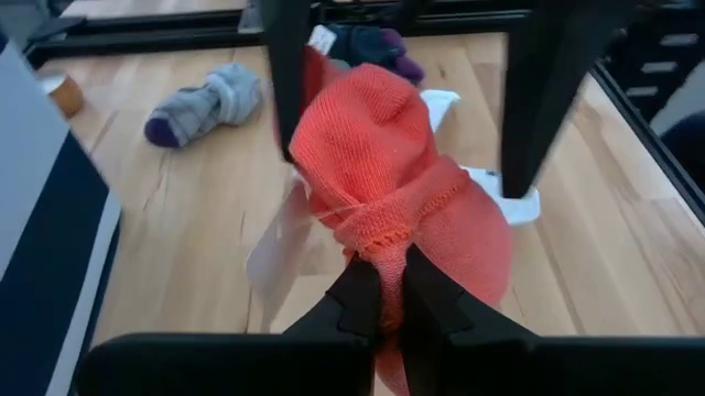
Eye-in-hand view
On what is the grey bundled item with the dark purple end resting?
On the light wooden surface.
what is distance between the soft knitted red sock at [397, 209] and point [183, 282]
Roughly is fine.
About 25 centimetres
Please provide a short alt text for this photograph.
A robotic gripper is positioned around a coral-coloured knitted item above a wooden surface.
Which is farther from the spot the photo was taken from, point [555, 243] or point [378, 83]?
Point [555, 243]
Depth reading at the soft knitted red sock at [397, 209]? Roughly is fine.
About 9 centimetres
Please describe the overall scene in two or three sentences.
The view looks past dark gripper fingers toward a light wooden work surface with a black frame along its edges. A bundled coral knitted fabric item occupies the centre, while a grey bundle and a darker bundle with purple areas lie farther back. Some white pieces are also visible on the surface, and a blue and white object stands at the left edge.
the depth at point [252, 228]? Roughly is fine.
About 32 centimetres
